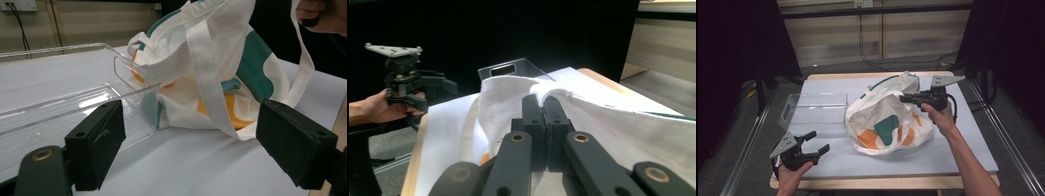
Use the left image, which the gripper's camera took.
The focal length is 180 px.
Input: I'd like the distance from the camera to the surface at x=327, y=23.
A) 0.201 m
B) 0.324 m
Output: B)
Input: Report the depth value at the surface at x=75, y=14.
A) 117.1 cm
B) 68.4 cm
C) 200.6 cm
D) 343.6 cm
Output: A)
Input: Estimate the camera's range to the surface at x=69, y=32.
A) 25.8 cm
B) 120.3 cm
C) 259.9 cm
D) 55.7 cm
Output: B)
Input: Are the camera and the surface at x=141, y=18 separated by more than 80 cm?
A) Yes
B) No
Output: A)
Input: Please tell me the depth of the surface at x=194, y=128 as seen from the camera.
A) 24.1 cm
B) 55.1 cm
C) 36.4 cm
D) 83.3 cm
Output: A)
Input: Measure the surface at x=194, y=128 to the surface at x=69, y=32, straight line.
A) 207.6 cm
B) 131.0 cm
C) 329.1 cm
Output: B)
